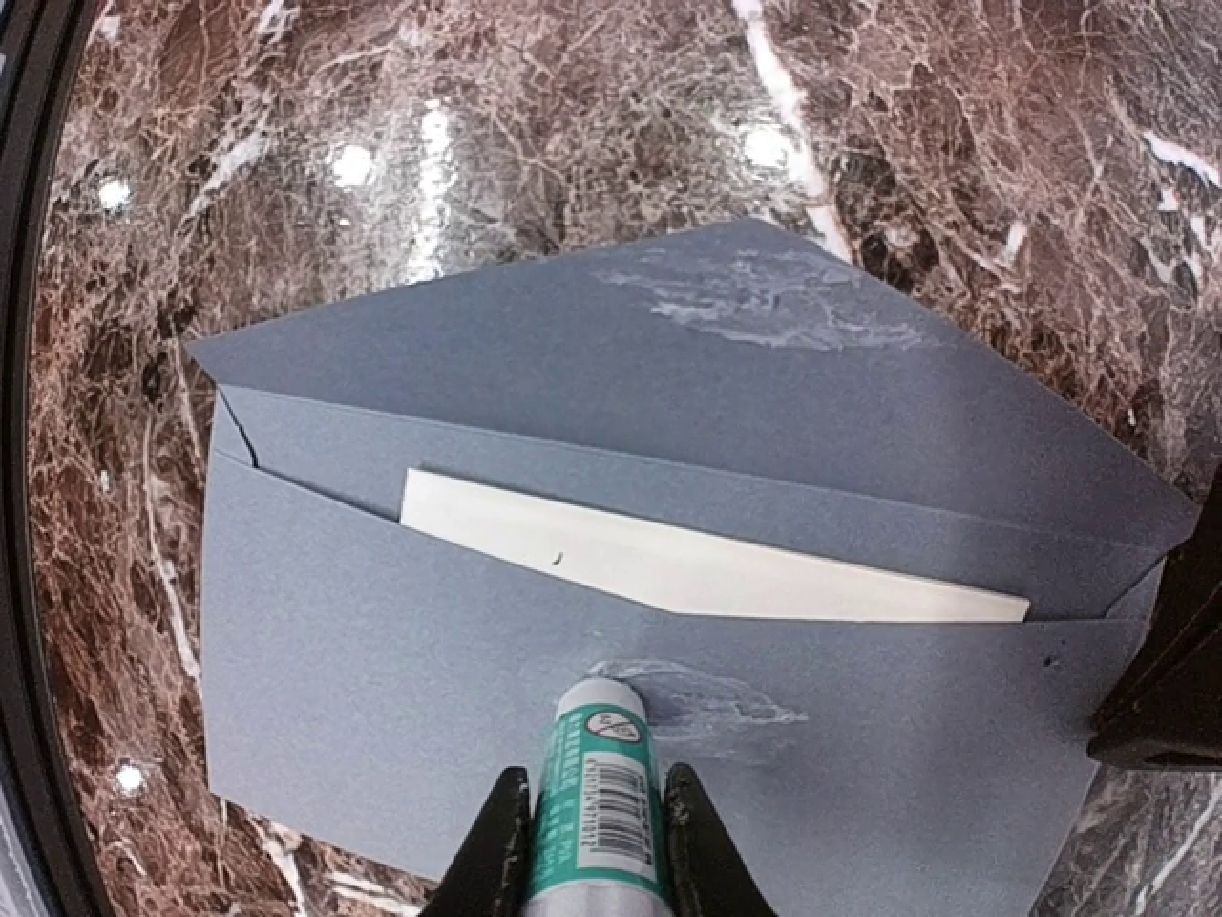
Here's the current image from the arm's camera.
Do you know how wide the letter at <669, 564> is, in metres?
Approx. 0.015 m
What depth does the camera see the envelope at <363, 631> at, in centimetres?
Approx. 13.2 cm
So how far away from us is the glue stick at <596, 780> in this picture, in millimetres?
Approx. 84 mm
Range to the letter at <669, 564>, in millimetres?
Approx. 121 mm
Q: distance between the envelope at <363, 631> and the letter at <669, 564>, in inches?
Approx. 2.6 in
